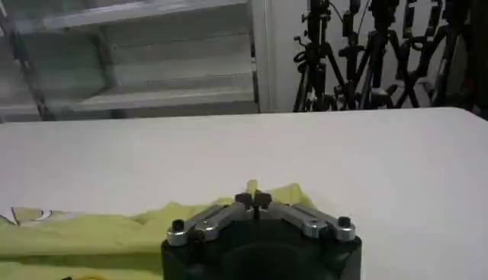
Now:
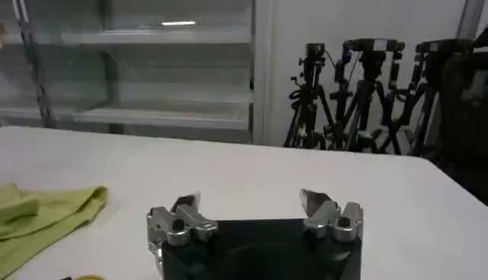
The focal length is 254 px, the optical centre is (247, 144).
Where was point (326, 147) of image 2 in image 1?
[338, 110]
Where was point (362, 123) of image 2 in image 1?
[376, 80]
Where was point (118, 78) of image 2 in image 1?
[112, 62]
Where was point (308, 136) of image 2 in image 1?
[318, 100]
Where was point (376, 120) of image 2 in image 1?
[390, 75]
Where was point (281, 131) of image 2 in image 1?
[289, 98]
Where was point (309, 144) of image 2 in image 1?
[319, 108]
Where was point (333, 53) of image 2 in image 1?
[339, 5]
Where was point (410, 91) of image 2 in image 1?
[427, 38]
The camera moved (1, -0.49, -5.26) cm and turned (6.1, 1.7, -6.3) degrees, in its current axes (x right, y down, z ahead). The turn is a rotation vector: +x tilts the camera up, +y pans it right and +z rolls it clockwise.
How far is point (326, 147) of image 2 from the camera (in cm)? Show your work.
In image 1: (338, 110)
Lens distortion: small
Corrected for the turn = (338, 110) rotated by (-6.1, -1.7, 6.3) degrees = (331, 147)
Shift in x = 331 - 326 = 5 px, too small to triangulate
Estimated depth ~ 122.4 cm
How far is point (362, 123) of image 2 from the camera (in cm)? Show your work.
In image 1: (376, 80)
Lens distortion: small
Corrected for the turn = (376, 80) rotated by (-6.1, -1.7, 6.3) degrees = (369, 122)
Shift in x = 369 - 362 = 7 px, too small to triangulate
Estimated depth ~ 120.1 cm
